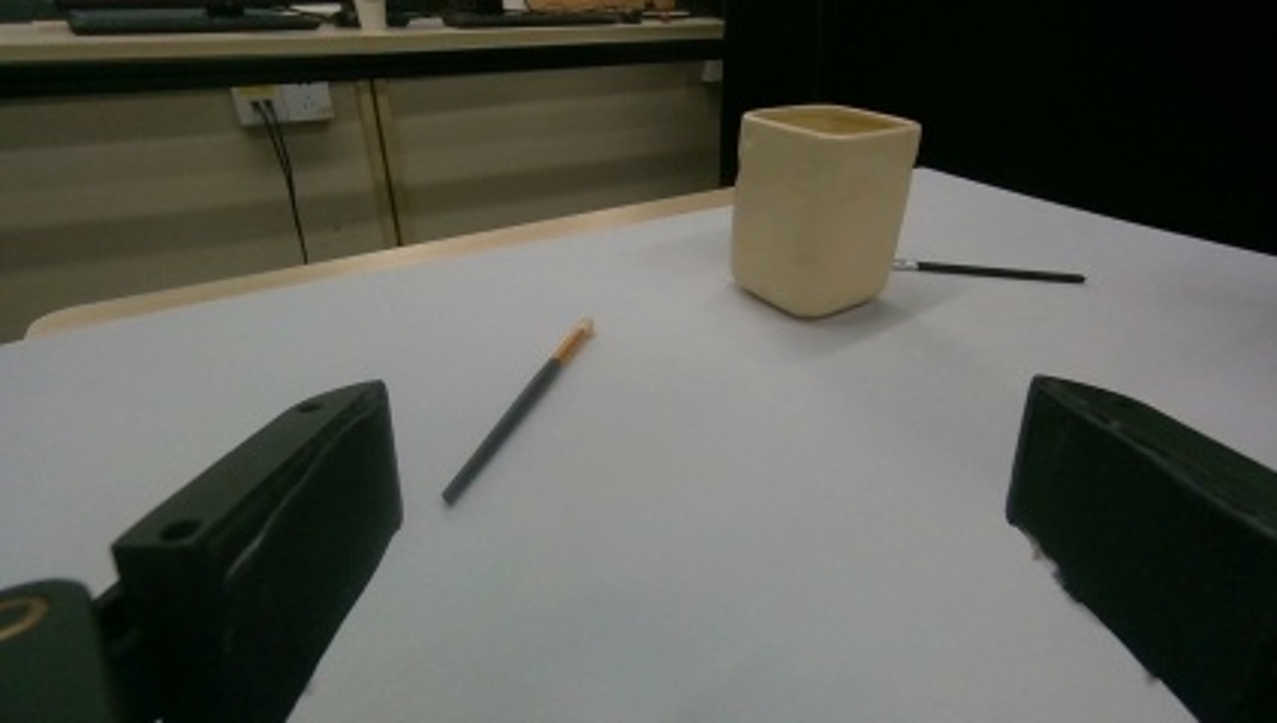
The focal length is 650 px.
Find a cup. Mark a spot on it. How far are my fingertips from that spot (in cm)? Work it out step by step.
Where the fingertips would meet: at (698, 399), depth: about 11.2 cm
Cup: at (826, 155), depth: about 34.0 cm
Forward = object depth - fingertip depth = 34.0 - 11.2 = 22.8 cm
Right of the fingertips: about 8.9 cm
Down from the fingertips: about -11.4 cm
Total distance = sqrt(forward^2 + right^2 + down^2) = sqrt(22.8^2 + 8.9^2 + (-11.4)^2) = 27.0 cm
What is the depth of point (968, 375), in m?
0.34
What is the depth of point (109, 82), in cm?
82.7
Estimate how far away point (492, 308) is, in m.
0.40
